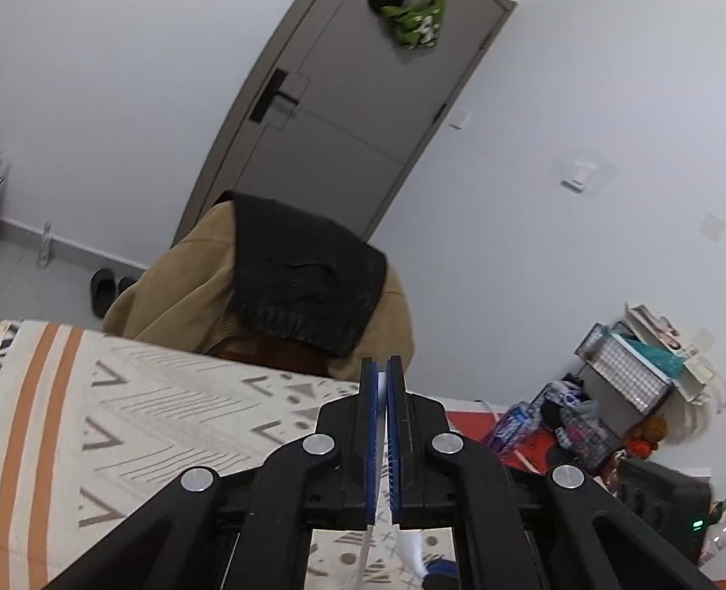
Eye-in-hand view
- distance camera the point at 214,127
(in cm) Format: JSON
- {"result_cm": 136.4}
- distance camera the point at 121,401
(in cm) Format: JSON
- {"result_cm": 35.0}
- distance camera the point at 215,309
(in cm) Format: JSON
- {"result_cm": 57.2}
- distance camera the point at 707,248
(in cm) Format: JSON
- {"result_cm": 71.1}
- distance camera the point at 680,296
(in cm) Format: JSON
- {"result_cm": 76.3}
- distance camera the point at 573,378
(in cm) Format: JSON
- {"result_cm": 92.4}
